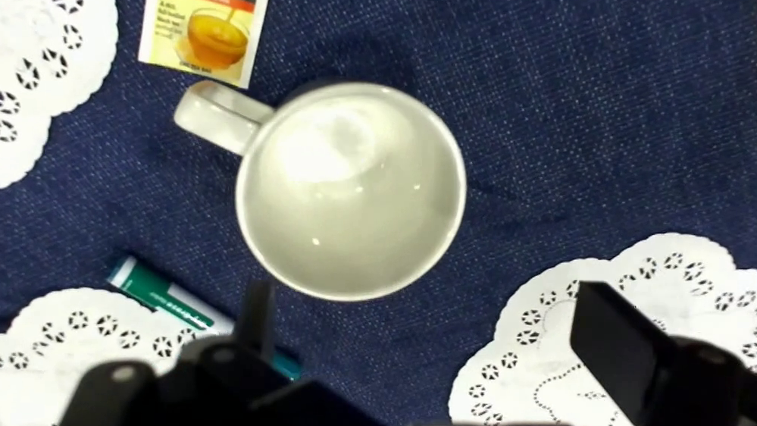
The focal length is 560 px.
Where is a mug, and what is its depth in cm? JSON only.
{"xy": [351, 198], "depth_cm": 30.5}
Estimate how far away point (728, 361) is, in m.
0.114
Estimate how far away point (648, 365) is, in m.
0.125
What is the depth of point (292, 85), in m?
0.299
